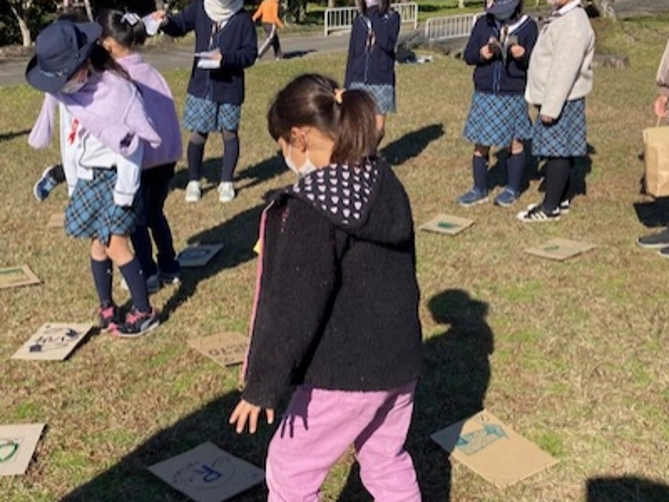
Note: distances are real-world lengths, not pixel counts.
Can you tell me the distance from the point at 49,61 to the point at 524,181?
5.03 metres

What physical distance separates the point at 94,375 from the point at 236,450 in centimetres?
96

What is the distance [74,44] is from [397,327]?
6.88 ft

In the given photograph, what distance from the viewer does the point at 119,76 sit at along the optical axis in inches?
150

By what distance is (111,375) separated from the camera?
388 centimetres

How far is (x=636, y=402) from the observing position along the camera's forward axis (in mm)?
3679

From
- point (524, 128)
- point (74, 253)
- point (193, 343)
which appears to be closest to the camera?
point (193, 343)

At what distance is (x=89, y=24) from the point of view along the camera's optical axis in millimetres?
3722

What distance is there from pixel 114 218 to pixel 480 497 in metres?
2.11

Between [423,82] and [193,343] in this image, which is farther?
[423,82]

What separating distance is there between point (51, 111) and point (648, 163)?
3.47 metres

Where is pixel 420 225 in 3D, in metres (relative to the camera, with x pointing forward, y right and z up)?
(6.26, 0.64, 0.19)

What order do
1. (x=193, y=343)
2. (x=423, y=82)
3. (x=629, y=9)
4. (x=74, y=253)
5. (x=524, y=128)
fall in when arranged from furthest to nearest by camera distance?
1. (x=629, y=9)
2. (x=423, y=82)
3. (x=524, y=128)
4. (x=74, y=253)
5. (x=193, y=343)

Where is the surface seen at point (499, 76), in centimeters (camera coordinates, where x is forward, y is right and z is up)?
(652, 127, 135)

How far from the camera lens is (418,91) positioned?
514 inches

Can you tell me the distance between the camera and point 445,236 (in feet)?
19.6

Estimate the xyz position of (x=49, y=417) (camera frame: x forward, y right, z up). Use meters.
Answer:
(3.52, -1.21, -0.71)

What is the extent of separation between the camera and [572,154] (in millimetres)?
6051

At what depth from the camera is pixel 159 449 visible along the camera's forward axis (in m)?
3.31

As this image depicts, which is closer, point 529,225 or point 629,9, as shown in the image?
point 529,225

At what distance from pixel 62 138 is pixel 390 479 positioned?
249cm

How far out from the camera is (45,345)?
413cm

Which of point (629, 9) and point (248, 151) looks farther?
point (629, 9)
